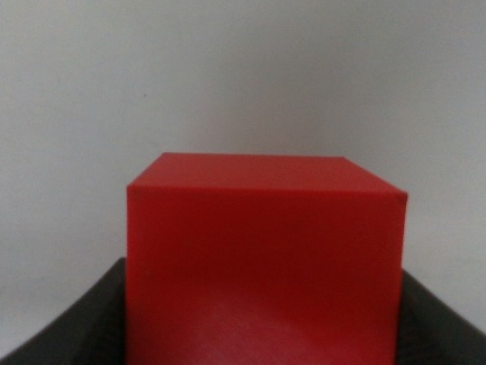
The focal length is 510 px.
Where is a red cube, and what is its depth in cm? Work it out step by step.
Position in the image: (261, 263)
Endpoints: (127, 259), (401, 259)
Size in pixels = 401 - 127 = 274 px
True size ≈ 5.3 cm
Depth = focal length * true size / size in pixels = 510 * 5.3 / 274 = 9.9 cm
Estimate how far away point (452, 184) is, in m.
0.18
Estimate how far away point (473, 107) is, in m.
0.17
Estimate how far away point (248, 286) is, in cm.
9.9
